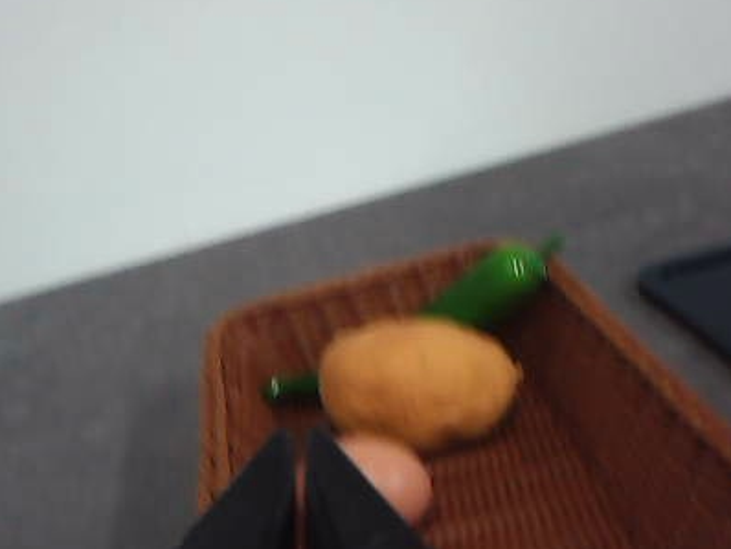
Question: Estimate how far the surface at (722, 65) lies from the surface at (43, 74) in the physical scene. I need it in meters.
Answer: 0.625 m

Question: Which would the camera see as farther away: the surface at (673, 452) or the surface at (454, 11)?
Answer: The surface at (454, 11)

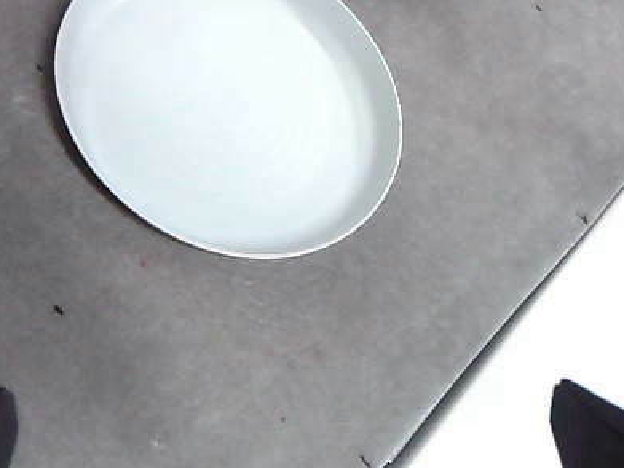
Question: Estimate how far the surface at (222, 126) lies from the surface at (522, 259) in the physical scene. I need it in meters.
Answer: 0.192 m

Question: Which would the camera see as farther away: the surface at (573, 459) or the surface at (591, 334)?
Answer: The surface at (591, 334)

